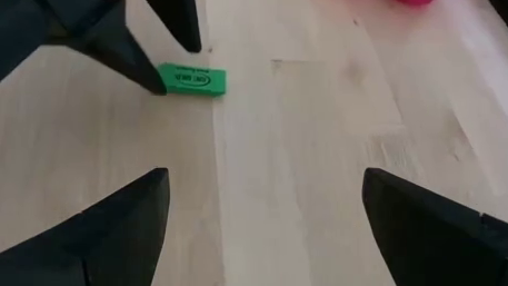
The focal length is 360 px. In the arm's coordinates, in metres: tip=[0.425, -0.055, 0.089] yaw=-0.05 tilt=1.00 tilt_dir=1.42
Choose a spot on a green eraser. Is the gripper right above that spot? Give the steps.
Green eraser: at (188, 79)
Spot straight below the gripper: (223, 263)
Offset right in the picture ≈ -0.027 m
Offset up in the picture ≈ 0.115 m
Picture right, in the arm's axes = (cos(yaw), sin(yaw)) = (cos(-0.05), sin(-0.05)) = (0.999, -0.050)
Picture up, in the arm's axes = (-sin(yaw), cos(yaw)) = (0.050, 0.999)
Move = offset right × picture right + offset up × picture up = -0.027 × (0.999, -0.050) + 0.115 × (0.050, 0.999) = (-0.021, 0.116) m
Goal = tip + move = (0.425, -0.055) + (-0.021, 0.116) = (0.404, 0.061) m
Distance to move = √((-0.021)² + 0.116²) = 0.118 m
Lined up (within 0.02 m)? 0.118 ≥ 0.02, so no
